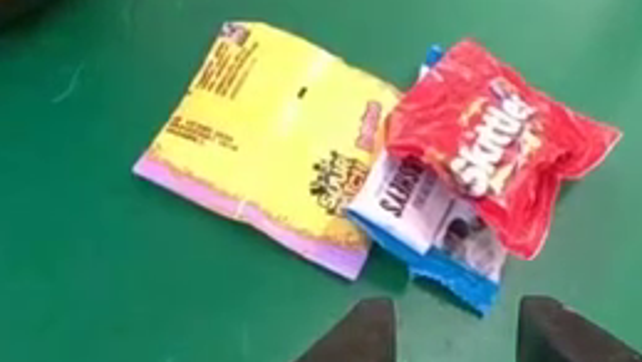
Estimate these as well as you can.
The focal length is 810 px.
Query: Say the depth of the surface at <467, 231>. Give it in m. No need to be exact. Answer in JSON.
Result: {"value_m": 0.28}
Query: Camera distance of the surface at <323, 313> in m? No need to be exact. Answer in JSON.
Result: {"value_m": 0.26}
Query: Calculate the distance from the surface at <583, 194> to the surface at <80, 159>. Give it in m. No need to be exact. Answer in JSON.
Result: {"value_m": 0.18}
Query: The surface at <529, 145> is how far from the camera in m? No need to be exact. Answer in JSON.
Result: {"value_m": 0.28}
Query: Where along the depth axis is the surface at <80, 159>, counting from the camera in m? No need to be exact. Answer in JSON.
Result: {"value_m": 0.28}
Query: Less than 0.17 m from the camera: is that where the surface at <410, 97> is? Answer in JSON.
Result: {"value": false}
